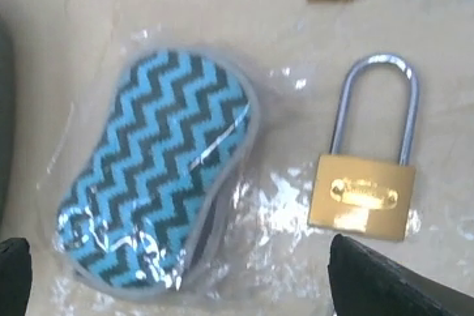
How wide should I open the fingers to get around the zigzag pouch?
approx. 0.087 meters
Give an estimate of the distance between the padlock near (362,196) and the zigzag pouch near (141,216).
approx. 0.131 meters
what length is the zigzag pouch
approx. 0.148 meters
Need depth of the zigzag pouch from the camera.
approx. 0.291 meters
